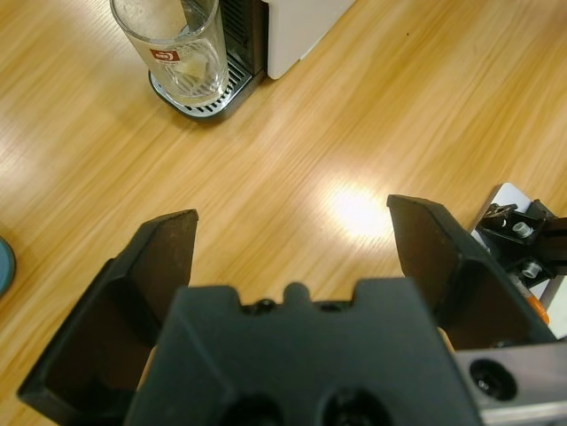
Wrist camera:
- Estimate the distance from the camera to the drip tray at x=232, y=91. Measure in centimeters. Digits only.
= 25.7
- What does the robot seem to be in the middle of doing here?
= Possibly making or serving a drink
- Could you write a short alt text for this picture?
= A black robot gripper hovers over a wood-grain table with a few items around its edges.
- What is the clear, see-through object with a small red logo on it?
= A drinking glass
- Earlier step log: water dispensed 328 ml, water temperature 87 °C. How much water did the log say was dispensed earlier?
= The log said 328 ml of water was dispensed.
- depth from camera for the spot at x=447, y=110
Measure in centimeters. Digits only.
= 31.3
